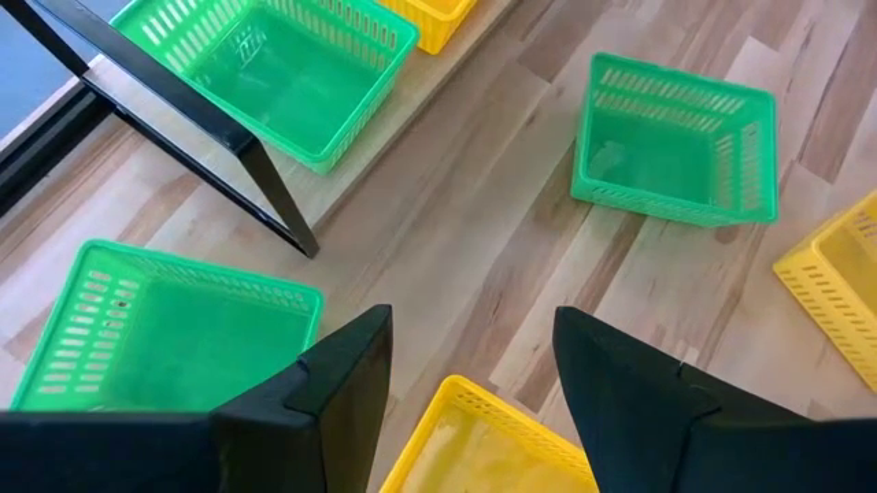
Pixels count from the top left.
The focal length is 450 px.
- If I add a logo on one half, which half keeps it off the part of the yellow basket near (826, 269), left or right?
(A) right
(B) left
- (B) left
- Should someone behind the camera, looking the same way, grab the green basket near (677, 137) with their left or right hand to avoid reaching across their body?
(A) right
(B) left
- (A) right
